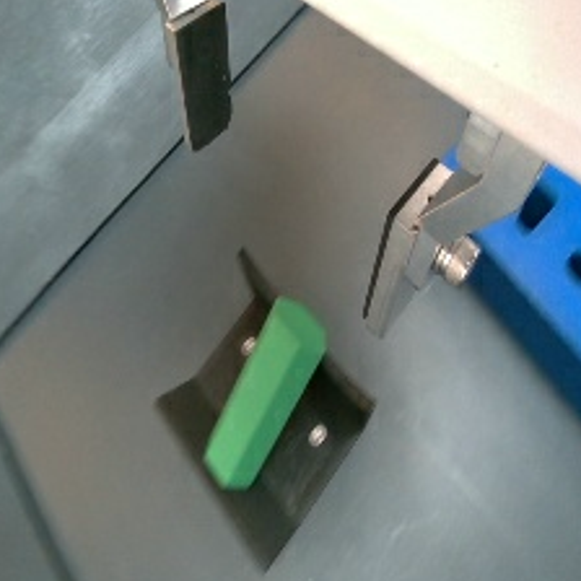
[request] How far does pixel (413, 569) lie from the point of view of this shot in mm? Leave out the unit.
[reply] 287
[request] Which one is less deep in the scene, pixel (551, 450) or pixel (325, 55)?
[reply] pixel (551, 450)
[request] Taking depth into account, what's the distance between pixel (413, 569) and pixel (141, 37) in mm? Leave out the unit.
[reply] 405
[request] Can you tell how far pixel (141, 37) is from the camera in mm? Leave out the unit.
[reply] 371
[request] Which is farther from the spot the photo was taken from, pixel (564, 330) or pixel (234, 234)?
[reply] pixel (234, 234)
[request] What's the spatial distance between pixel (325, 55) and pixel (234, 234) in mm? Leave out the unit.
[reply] 175
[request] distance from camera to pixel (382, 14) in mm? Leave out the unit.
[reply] 85
